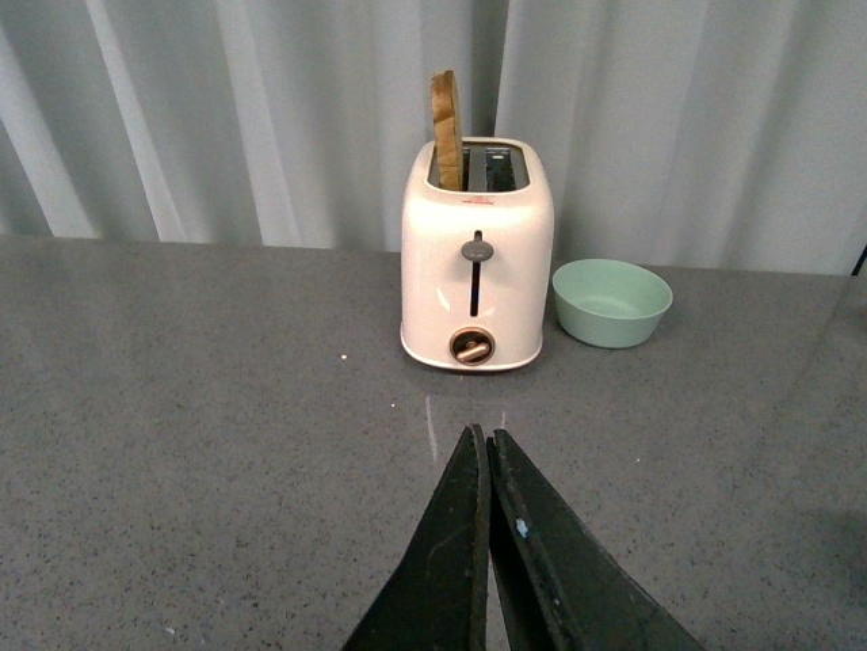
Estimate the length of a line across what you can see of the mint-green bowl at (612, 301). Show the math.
Actual span ≈ 11.2 cm
Edge pixels: (557, 303), (671, 303)
Apparent span = 671 − 557 = 114 px
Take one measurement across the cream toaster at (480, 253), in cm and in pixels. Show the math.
Actual span ≈ 12.3 cm
Edge pixels: (401, 251), (550, 256)
Apparent span = √((550 − 401)² + (256 − 251)²) = 149 px
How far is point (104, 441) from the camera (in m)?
0.436
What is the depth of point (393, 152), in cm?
64.1
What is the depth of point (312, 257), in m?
0.723
